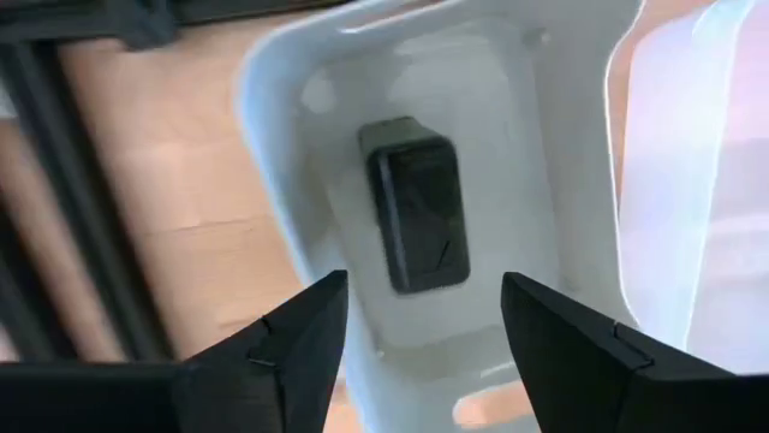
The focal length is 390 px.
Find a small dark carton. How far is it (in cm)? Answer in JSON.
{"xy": [415, 218], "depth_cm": 13.8}
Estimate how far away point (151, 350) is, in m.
0.225
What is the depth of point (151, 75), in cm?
19.1
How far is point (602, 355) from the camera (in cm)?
6.3
